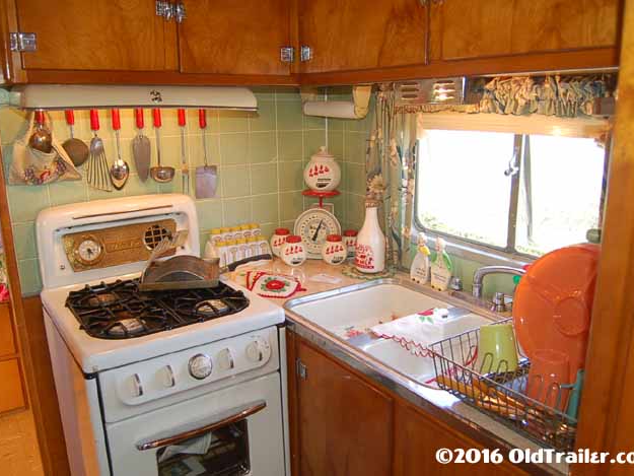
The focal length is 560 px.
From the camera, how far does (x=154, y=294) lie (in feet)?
6.27

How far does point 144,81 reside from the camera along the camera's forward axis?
1701 mm

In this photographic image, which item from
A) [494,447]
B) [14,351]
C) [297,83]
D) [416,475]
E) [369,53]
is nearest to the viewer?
[494,447]

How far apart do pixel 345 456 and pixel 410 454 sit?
0.33m

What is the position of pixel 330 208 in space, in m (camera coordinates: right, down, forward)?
(0.06, -0.13, 2.48)

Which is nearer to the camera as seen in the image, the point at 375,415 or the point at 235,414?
the point at 375,415

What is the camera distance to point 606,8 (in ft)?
3.35

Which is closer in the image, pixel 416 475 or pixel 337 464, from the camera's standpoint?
pixel 416 475

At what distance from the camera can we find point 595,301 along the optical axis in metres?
0.89

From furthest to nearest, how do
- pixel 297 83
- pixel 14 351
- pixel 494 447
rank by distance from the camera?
pixel 14 351, pixel 297 83, pixel 494 447

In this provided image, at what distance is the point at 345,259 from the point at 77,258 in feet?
3.33

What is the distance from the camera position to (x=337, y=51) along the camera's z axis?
1.78 meters

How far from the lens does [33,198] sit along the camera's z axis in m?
1.92

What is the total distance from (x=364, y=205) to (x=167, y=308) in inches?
36.3

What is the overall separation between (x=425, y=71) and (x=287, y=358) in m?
1.00

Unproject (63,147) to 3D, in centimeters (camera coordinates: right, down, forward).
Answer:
(-87, -31, 193)

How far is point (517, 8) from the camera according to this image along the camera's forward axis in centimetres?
118

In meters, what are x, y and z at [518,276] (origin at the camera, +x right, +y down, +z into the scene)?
(0.60, 0.11, 1.66)

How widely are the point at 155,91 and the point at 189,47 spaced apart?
174mm

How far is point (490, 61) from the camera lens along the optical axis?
1.27m

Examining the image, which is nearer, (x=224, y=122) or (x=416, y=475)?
(x=416, y=475)

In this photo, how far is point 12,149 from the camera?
73.1 inches

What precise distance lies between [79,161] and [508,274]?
150cm
